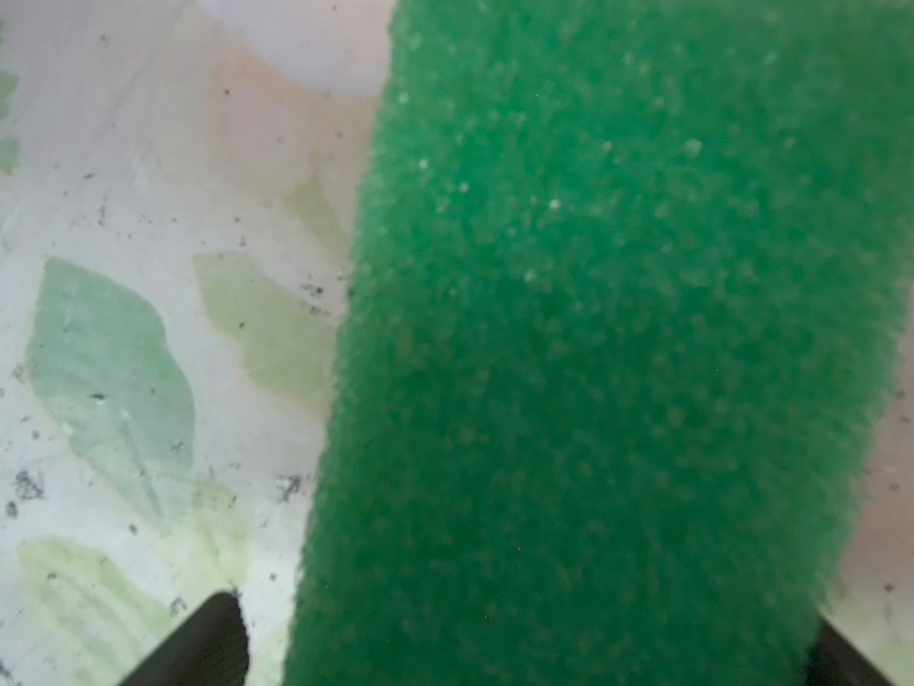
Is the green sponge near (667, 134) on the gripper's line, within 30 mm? no
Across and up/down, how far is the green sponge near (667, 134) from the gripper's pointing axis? right by 20 mm / up by 70 mm
